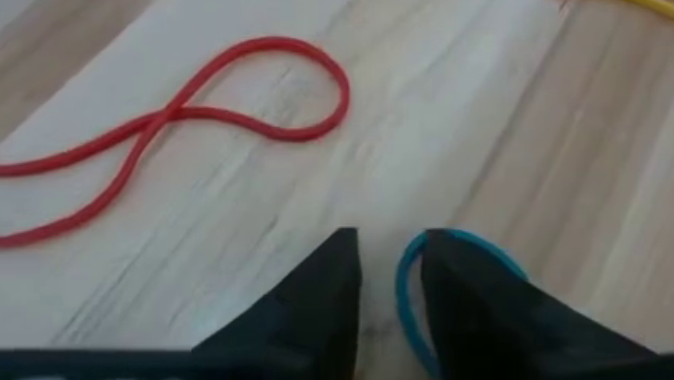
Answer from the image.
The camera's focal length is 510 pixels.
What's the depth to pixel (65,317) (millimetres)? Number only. 88
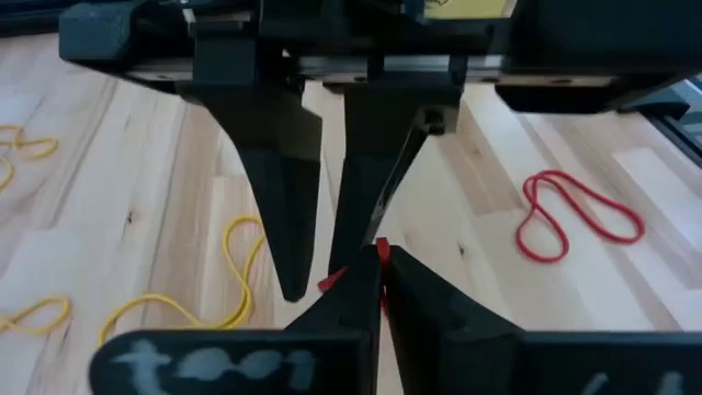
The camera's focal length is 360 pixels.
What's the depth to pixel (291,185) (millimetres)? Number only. 123
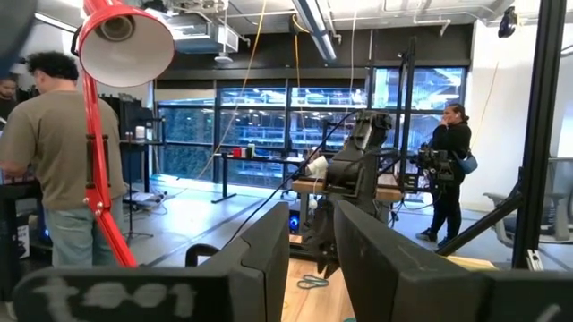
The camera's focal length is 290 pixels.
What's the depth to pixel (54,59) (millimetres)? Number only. 1543
